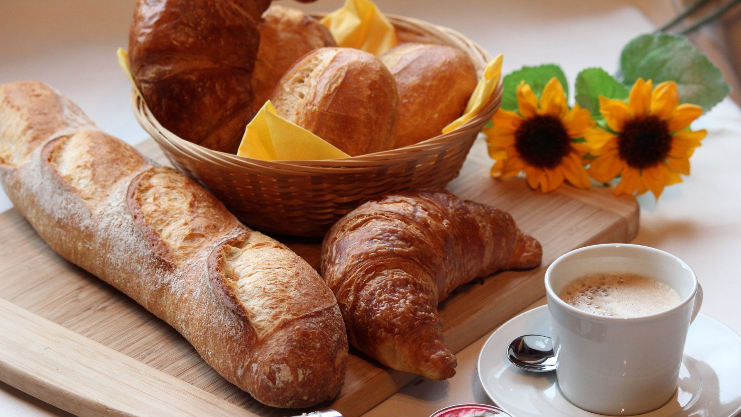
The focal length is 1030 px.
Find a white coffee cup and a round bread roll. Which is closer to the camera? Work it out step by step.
White coffee cup: pixel (620, 341), depth ≈ 51.4 cm
Round bread roll: pixel (342, 99), depth ≈ 66.3 cm
Depths: 51.4 < 66.3
Closer to the camera: white coffee cup
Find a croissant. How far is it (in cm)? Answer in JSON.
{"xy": [416, 271], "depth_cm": 59.3}
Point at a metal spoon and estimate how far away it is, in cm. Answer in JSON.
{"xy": [533, 353], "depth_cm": 56.9}
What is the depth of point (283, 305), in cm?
56.1
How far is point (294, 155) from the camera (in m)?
0.65
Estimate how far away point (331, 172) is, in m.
0.64
